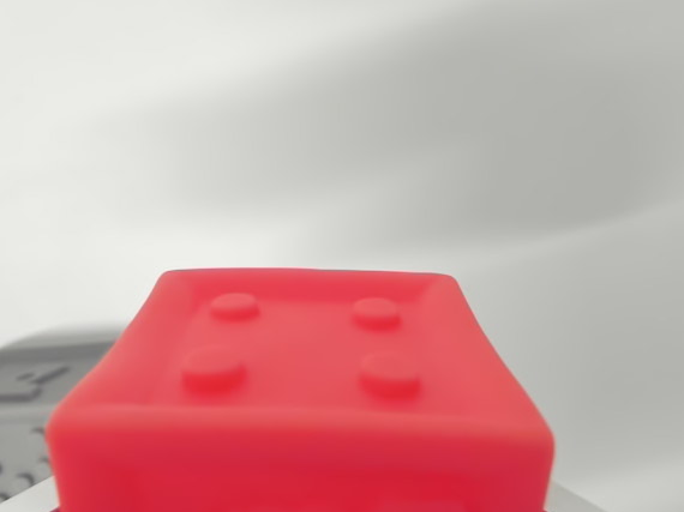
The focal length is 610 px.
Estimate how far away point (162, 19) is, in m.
0.22
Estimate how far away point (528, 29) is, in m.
0.22
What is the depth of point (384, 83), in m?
0.23
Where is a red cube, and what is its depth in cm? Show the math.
Location: (276, 416)
Opposite edges: (53, 416), (539, 416)
Apparent size = 539 - 53 = 486 px
Real size ≈ 5.4 cm
Depth = focal length * real size / apparent size = 610 * 5.4 / 486 = 6.8 cm
